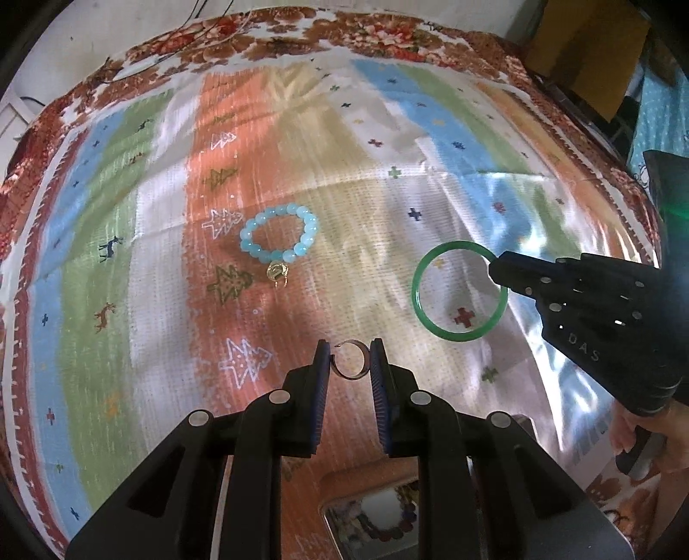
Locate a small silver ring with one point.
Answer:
(351, 361)

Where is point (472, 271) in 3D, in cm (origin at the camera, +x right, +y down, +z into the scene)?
(12.5, -1.3, 25.0)

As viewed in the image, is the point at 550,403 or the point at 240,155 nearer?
the point at 550,403

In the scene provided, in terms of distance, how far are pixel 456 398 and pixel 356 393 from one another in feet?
0.283

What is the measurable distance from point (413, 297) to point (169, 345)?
0.209 metres

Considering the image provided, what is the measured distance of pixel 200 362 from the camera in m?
0.178

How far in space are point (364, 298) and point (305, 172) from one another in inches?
6.08

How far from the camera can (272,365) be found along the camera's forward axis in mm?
190

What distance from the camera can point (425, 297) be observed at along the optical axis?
0.758 feet

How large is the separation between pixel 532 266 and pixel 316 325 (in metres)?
0.163

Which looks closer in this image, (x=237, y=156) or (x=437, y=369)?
(x=437, y=369)

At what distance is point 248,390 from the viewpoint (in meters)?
0.177

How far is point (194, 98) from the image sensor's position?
31.6cm

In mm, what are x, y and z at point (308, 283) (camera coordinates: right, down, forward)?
(-34, -1, 220)

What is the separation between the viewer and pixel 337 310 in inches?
8.44

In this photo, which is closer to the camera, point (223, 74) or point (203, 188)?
point (203, 188)

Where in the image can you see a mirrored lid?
(370, 517)

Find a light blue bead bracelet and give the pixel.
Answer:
(280,235)

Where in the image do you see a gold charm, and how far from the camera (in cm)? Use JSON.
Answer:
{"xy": [278, 272], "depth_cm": 22.1}

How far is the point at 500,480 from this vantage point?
0.134ft

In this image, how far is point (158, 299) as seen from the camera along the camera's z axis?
0.631ft

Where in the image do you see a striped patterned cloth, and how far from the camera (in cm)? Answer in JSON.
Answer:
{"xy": [388, 142], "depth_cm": 30.5}
